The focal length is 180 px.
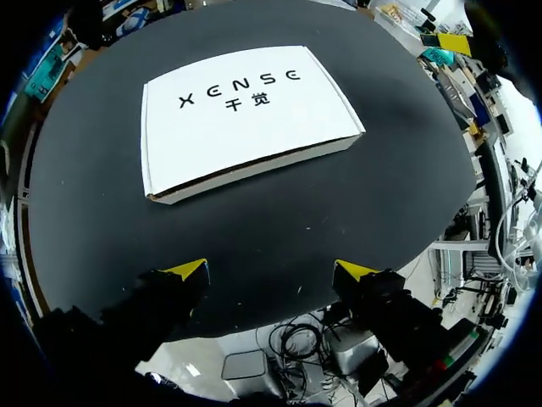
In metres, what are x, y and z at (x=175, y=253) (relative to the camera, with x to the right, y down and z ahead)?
(-0.091, 0.050, 0.145)

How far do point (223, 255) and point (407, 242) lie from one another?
21.3 centimetres

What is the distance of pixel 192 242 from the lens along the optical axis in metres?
0.149

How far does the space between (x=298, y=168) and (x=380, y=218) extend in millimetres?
107

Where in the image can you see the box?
(245, 118)

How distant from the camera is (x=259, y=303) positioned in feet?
0.477

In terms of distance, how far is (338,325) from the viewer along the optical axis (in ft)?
2.392

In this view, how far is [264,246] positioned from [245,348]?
94.2cm

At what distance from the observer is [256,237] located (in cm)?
15.6

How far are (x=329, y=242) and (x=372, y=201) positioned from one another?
2.67 inches

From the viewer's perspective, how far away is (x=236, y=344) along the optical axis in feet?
2.314

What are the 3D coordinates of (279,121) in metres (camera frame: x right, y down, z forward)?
(0.005, -0.064, 0.138)

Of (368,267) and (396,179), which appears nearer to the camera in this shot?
(368,267)

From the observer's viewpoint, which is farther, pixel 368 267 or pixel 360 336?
pixel 360 336

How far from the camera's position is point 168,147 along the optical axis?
125 millimetres

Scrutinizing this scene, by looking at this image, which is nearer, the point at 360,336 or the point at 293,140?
the point at 293,140

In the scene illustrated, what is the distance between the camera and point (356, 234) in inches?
6.51

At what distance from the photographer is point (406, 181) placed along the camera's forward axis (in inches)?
7.22
